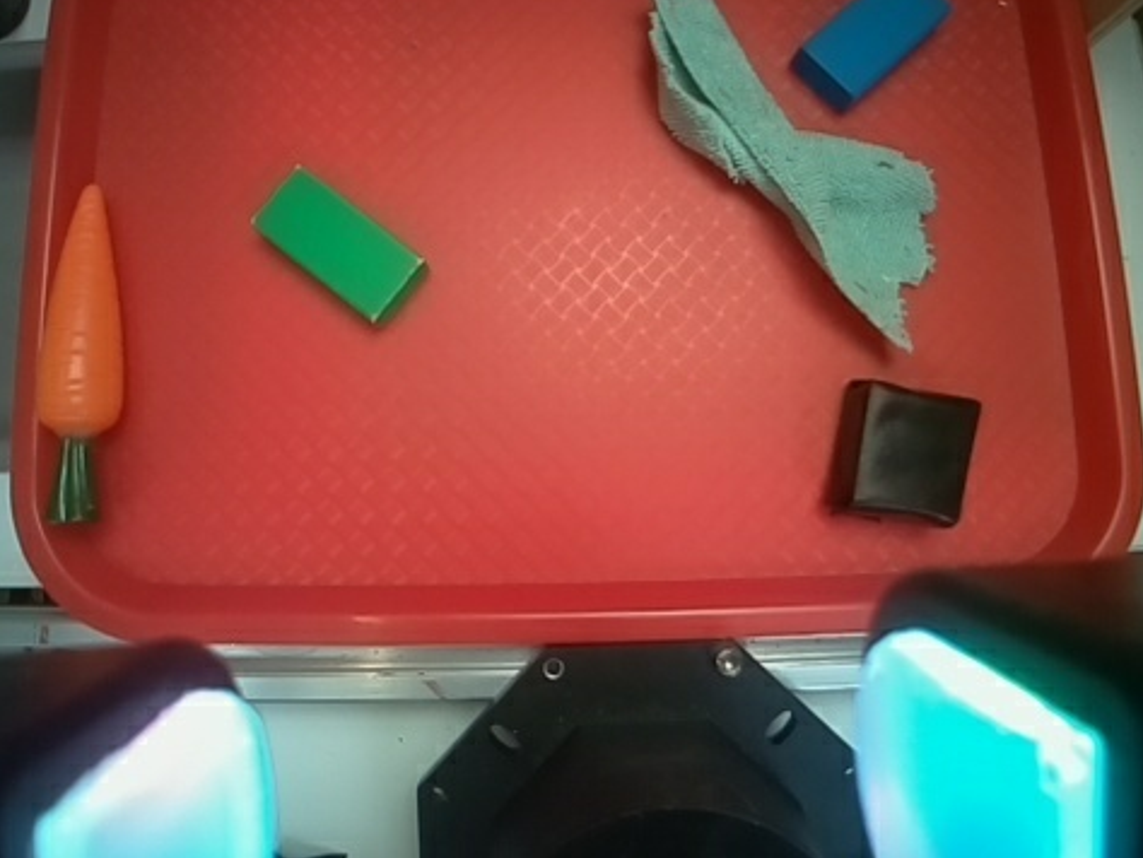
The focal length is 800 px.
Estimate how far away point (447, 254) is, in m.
0.302
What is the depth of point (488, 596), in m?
0.280
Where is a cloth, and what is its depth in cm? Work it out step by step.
Position in the image: (792, 167)
Edge pixels: (652, 10), (928, 273)
Span in the image = sqrt((928 - 652)^2 + (273 - 10)^2) = 381 px
Actual span: about 14.5 cm
Distance from the camera = focal length * actual span / span in the image = 800 * 14.5 / 381 = 30.4 cm
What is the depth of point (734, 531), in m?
0.291
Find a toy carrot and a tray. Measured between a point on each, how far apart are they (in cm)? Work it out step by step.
Toy carrot: at (80, 341), depth: about 27.9 cm
Tray: at (560, 577), depth: about 28.8 cm
Offset in the image plane: about 19.2 cm
Depth offset = 28.8 - 27.9 = 0.9 cm
Total distance = sqrt(offset in the image plane^2 + depth offset^2) = sqrt(19.2^2 + 0.9^2) = 19.2 cm
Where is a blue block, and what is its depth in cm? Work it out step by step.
Position in the image: (869, 37)
Edge pixels: (847, 7), (898, 64)
Span in the image = sqrt((898 - 847)^2 + (64 - 7)^2) = 76 px
Actual span: about 3.0 cm
Distance from the camera = focal length * actual span / span in the image = 800 * 3.0 / 76 = 31.6 cm
